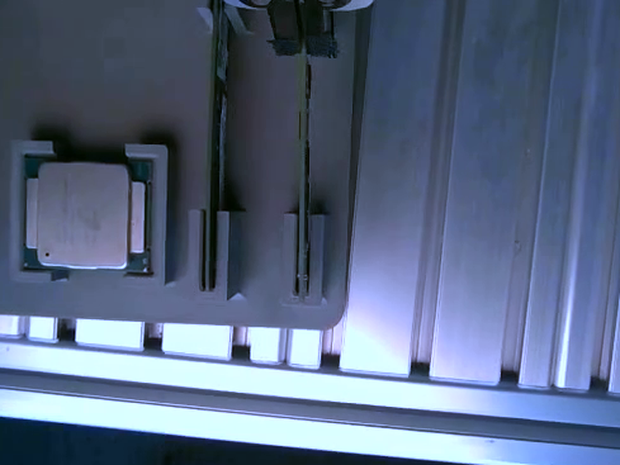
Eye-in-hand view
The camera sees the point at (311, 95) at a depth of 20.8 centimetres.
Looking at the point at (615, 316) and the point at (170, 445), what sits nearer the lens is the point at (615, 316).
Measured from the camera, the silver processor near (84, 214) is 20.2 centimetres away.
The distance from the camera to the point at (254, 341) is 22.3 centimetres.
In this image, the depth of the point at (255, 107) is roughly 20.9 centimetres.
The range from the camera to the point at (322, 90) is 20.8 centimetres.
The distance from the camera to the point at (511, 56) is 21.0 centimetres.
